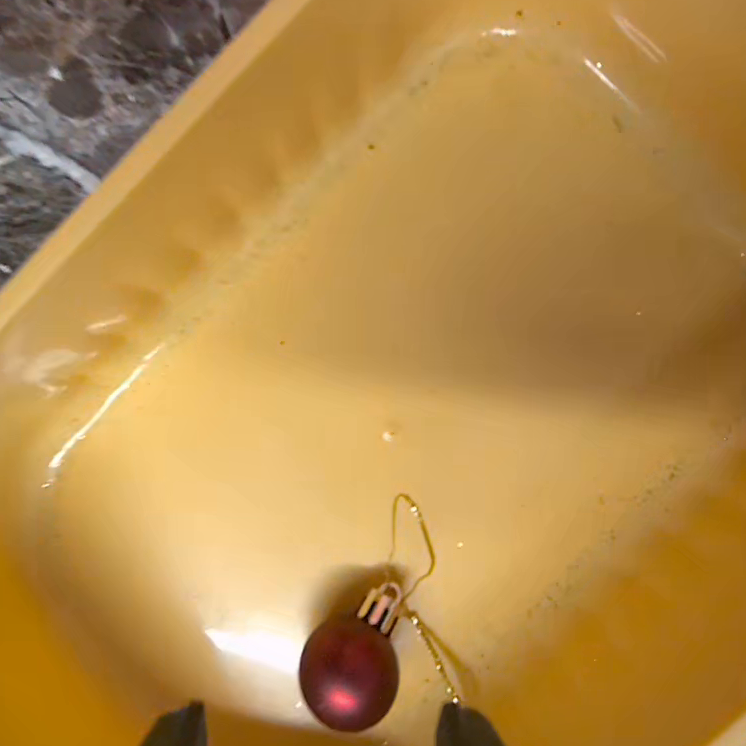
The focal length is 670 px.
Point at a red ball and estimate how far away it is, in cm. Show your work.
Pixel: (348, 663)
Edges: (303, 651), (394, 699)
Apparent span = √((394 - 303)² + (699 - 651)²) = 103 px
Actual span ≈ 2.7 cm
Distance = focal length × actual span / apparent span = 670 × 2.7 / 103 = 17.6 cm
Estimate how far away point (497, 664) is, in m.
0.192
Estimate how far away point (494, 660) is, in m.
0.193
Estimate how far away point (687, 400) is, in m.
0.191
